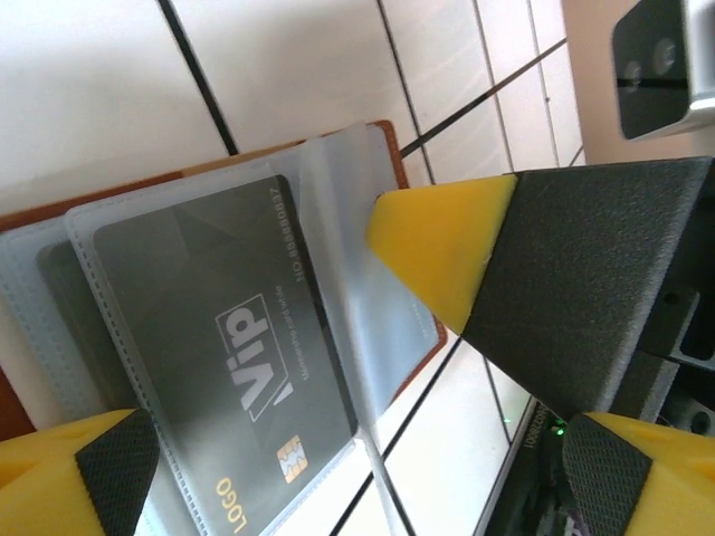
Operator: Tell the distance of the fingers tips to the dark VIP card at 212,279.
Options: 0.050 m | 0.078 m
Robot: 0.050 m
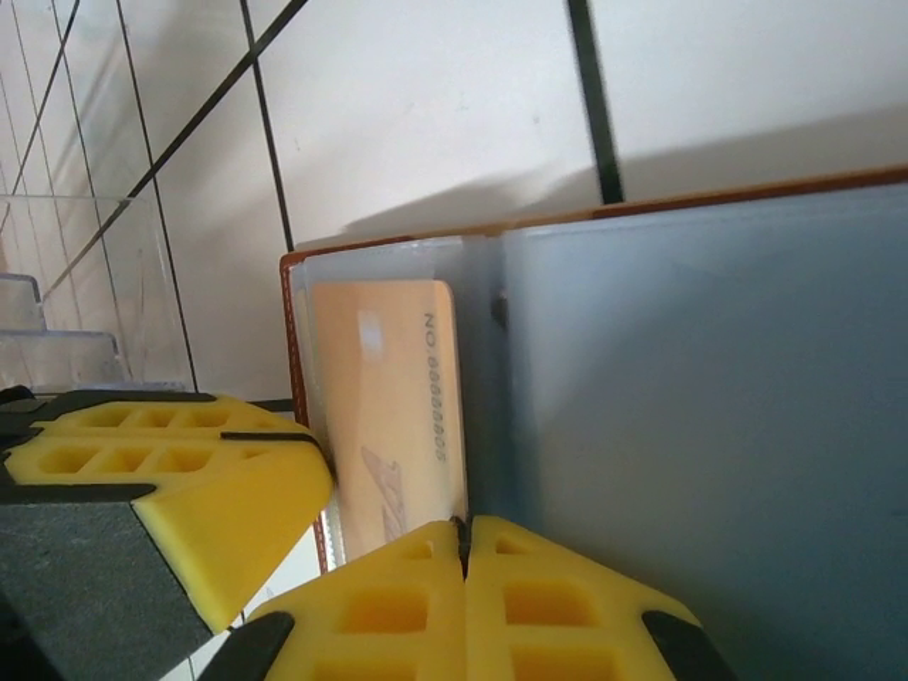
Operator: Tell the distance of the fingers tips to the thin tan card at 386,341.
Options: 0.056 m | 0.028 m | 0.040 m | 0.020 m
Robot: 0.040 m
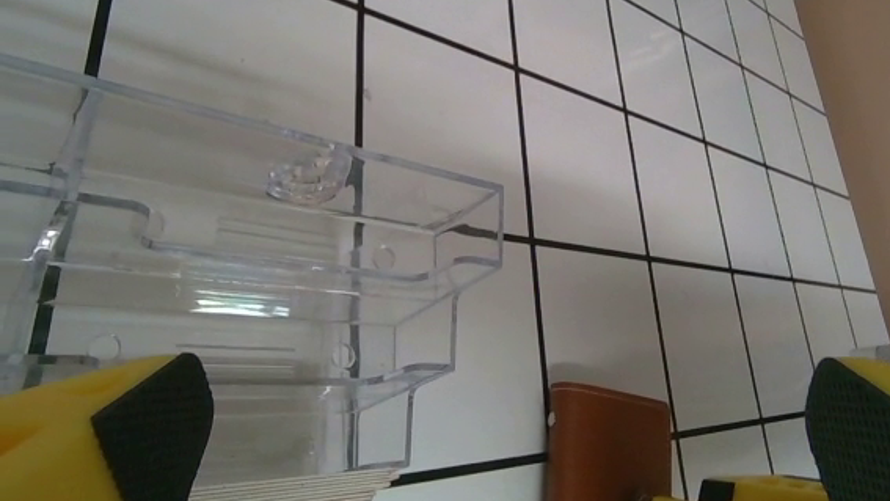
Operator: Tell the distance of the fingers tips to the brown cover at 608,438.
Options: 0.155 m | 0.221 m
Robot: 0.221 m
